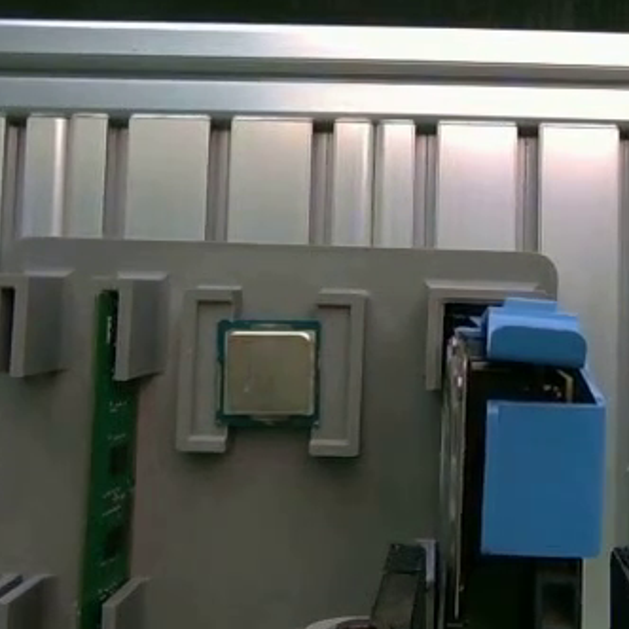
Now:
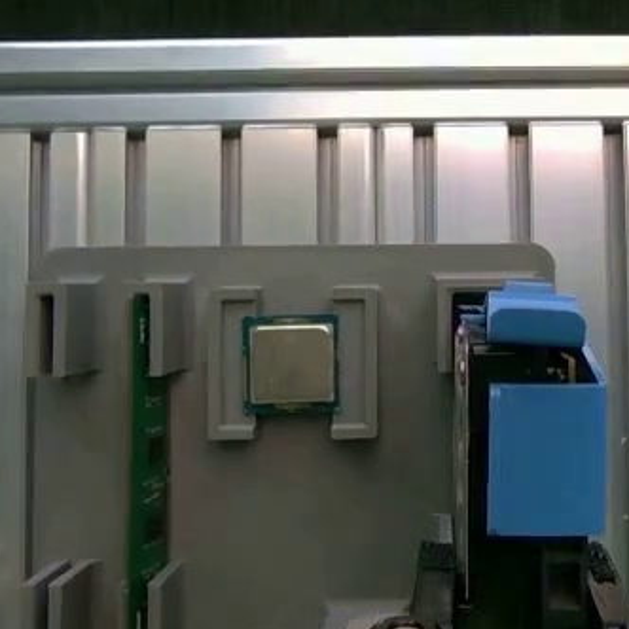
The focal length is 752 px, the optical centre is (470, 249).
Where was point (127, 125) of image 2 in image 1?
[110, 112]
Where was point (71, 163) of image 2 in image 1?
[47, 150]
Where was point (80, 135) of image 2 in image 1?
[59, 121]
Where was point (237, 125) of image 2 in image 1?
[228, 116]
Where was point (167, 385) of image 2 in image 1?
[136, 389]
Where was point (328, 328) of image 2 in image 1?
[310, 336]
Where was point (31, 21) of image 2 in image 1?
[34, 6]
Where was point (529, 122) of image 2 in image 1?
[540, 123]
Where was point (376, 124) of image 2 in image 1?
[376, 119]
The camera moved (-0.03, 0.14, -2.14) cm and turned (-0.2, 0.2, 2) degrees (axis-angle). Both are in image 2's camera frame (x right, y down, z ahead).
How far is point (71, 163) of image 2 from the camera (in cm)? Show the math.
Match in image 1: (47, 150)
Lens distortion: small
With the camera's turn undone = (47, 150) rotated by (0.2, -0.2, -2) degrees = (40, 162)
Parallax in x = 40 - 71 = -31 px
Pixels from centre = 40 - 470 = -430 px
Depth = (focal length * move right - pixels from centre * move ahead) / parallax = (752 * (-0.03) - (-430) * (-2.14)) / (-31) = (-22.56 - 920.2) / (-31) = -942.76 / (-31) = 30.4 cm
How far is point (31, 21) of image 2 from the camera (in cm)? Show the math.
Match in image 1: (34, 6)
Lens distortion: small
With the camera's turn undone = (34, 6) rotated by (0.2, -0.2, -2) degrees = (22, 18)
Parallax in x = 22 - 31 = -9 px, too small to triangulate
Depth by eye: about 112.9 cm
